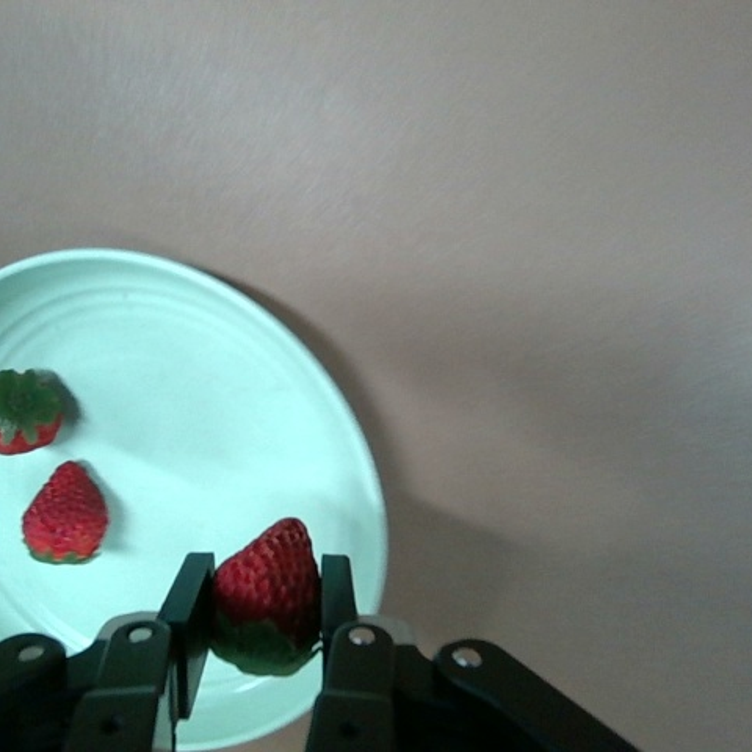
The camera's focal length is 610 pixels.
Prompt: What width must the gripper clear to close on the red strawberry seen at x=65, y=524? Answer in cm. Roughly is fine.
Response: 3

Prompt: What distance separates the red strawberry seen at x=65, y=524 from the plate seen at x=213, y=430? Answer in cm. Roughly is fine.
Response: 7

